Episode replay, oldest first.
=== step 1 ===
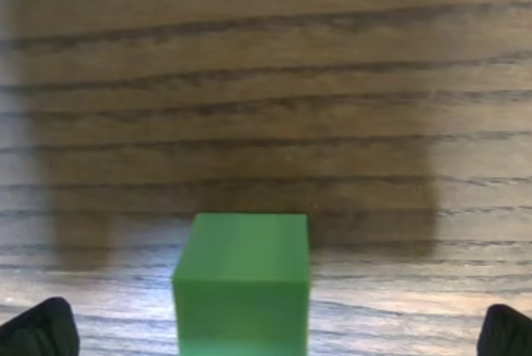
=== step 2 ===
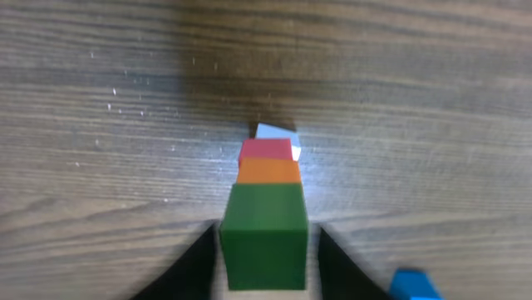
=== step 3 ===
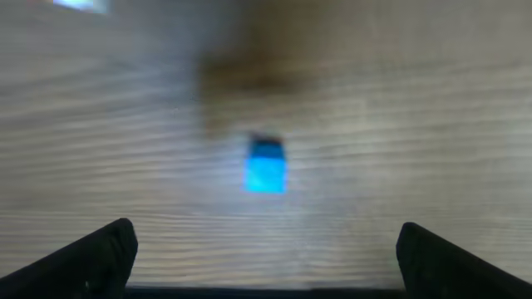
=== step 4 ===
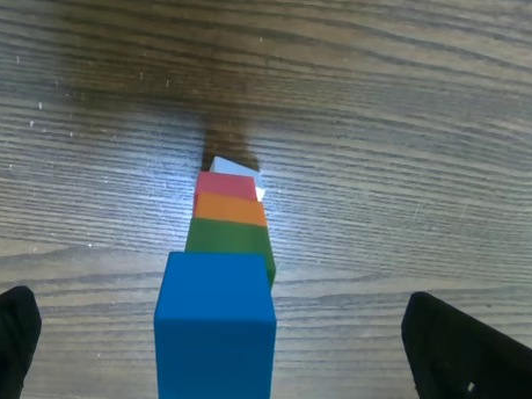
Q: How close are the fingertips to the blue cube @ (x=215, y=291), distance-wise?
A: Something like 0.009 m.
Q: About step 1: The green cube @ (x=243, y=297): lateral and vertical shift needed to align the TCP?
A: The offset is 0.006 m left and 0.012 m up.
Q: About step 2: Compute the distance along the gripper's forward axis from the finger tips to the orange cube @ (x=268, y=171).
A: Around 0.023 m forward.
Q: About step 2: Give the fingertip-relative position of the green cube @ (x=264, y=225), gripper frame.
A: 0.000 m left, 0.016 m up and 0.012 m back from the fingertips.
